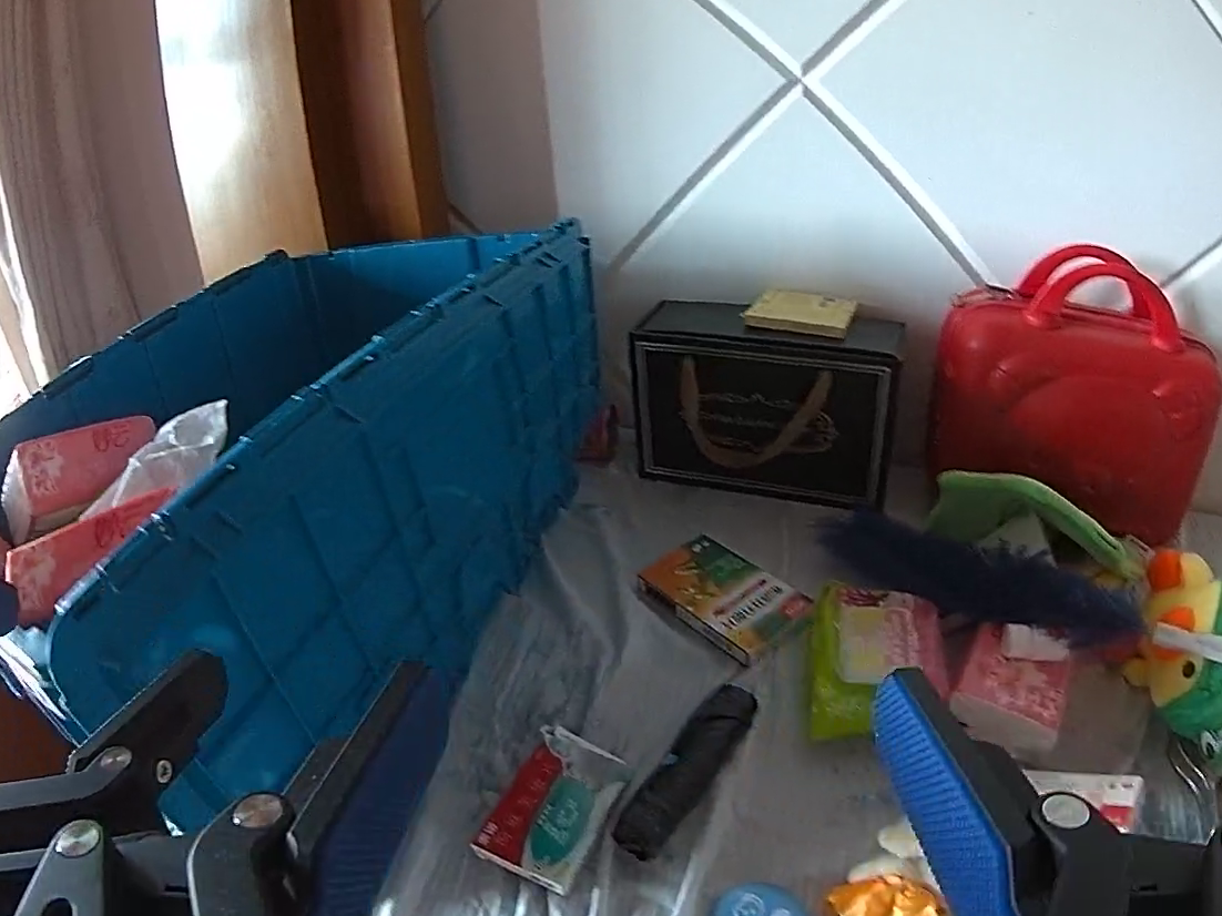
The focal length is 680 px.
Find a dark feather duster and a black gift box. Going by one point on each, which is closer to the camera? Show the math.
Dark feather duster: pixel (978, 574), depth ≈ 50.0 cm
Black gift box: pixel (769, 403), depth ≈ 66.8 cm
Depths: 50.0 < 66.8
Closer to the camera: dark feather duster
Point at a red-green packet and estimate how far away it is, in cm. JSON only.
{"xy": [547, 807], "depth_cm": 41.7}
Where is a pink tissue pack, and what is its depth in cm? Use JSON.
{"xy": [1010, 684], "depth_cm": 43.2}
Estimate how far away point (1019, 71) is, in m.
0.51
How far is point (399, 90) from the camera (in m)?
0.63
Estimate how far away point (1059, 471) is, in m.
0.55
